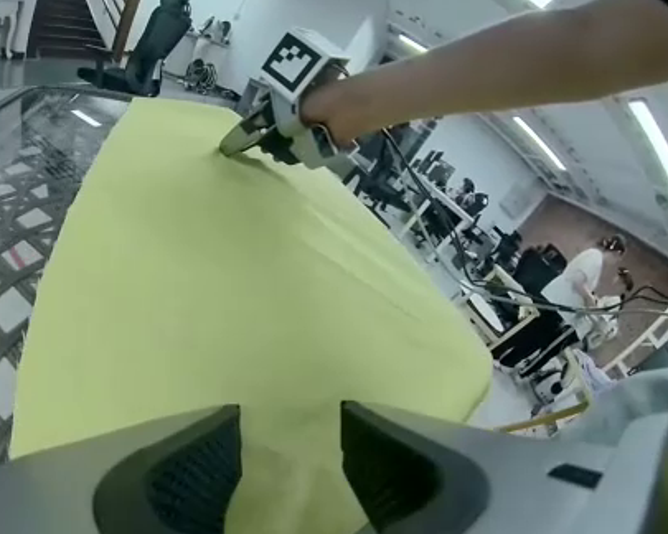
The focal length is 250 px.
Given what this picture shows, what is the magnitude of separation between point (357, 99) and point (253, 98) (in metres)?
4.16

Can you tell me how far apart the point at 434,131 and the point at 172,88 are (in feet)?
17.67

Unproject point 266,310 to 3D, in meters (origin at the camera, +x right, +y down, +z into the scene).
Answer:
(-0.047, 0.031, 0.168)

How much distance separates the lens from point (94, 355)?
0.265ft

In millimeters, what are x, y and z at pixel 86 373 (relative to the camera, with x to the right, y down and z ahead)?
(-111, 47, 73)

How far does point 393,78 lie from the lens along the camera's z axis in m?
0.23

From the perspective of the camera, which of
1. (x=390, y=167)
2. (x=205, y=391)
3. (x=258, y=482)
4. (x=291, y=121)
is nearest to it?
(x=258, y=482)

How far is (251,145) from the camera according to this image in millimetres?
317

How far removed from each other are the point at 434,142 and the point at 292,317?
6.58 m

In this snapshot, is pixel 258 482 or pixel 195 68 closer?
pixel 258 482

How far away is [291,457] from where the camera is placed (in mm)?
95

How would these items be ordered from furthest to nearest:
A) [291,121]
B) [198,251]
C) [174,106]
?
[174,106] > [291,121] > [198,251]

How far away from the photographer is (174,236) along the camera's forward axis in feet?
0.54

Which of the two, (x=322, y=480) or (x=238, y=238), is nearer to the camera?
(x=322, y=480)

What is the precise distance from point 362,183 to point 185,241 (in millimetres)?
2586

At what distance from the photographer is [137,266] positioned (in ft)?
0.42

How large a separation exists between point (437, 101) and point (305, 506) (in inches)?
13.21

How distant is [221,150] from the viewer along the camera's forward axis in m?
0.32

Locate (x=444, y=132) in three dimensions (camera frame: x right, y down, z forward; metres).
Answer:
(2.630, -3.120, 5.405)

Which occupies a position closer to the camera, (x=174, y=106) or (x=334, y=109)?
(x=334, y=109)

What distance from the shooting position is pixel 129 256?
0.425 feet

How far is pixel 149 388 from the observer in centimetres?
8.9

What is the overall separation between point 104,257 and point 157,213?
0.07 m
